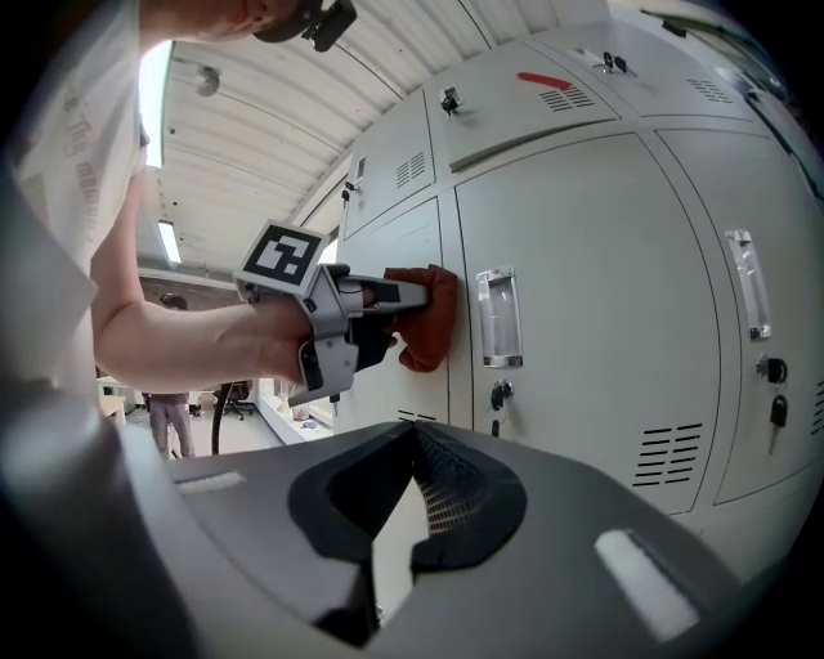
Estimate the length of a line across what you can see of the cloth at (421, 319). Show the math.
Physical size ≈ 7.2 cm
Edge pixels: (393, 320), (457, 318)
Size in the image = √((457 − 393)² + (320 − 318)²) = 64 px
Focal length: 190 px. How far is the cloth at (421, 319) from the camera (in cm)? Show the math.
Depth = focal length × physical size / size in the image = 190 × 7.2 / 64 = 21.4 cm
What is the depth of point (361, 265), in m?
0.373
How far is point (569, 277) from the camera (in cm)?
15.9
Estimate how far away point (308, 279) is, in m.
0.136
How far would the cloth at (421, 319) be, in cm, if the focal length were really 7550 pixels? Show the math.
Depth = focal length × physical size / size in the image = 7550 × 7.2 / 64 = 849.4 cm
